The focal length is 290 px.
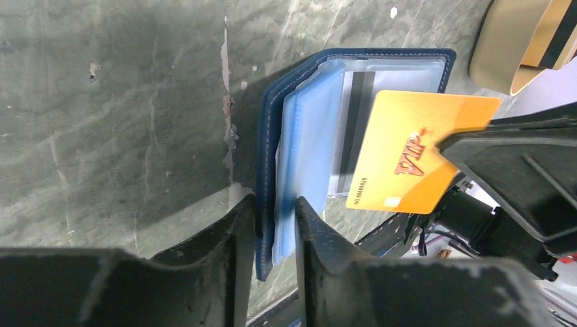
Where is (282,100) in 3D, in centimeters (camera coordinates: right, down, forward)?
(-0.2, -2.5, 11.5)

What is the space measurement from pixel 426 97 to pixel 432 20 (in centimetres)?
12.1

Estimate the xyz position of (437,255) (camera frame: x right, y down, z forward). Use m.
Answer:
(0.354, 0.212, 0.690)

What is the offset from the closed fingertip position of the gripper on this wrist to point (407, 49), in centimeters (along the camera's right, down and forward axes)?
(7.1, -8.0, 0.9)

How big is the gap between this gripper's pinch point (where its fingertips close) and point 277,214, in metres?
0.01

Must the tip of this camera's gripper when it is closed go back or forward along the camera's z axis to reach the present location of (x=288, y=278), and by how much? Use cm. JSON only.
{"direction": "forward", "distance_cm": 10.8}

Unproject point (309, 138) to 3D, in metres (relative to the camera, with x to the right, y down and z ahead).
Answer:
(0.010, -0.012, 0.133)

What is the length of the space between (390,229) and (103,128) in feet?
1.15

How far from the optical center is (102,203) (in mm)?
117

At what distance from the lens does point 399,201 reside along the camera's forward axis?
176 millimetres

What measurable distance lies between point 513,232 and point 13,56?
0.49 metres

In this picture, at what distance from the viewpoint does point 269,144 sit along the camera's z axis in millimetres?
116

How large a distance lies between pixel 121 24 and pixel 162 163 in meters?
0.06

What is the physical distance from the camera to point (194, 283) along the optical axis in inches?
1.85

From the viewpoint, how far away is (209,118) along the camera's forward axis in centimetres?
13.1

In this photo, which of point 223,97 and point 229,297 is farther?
point 223,97

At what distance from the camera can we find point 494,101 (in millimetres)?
127

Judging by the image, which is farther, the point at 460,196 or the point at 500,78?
the point at 460,196

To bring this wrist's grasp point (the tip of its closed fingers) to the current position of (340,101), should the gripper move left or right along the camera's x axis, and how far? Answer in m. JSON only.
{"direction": "right", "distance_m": 0.034}

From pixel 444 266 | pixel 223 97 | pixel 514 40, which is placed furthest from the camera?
pixel 514 40

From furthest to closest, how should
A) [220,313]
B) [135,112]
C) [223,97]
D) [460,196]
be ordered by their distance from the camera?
[460,196] > [223,97] > [135,112] > [220,313]

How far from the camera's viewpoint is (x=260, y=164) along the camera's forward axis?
12.2 cm

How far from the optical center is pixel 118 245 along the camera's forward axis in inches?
5.16

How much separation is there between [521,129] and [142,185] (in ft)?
0.57

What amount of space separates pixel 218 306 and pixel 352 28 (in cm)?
15.5

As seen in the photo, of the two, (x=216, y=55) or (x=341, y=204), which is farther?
(x=341, y=204)

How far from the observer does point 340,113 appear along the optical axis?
0.523ft
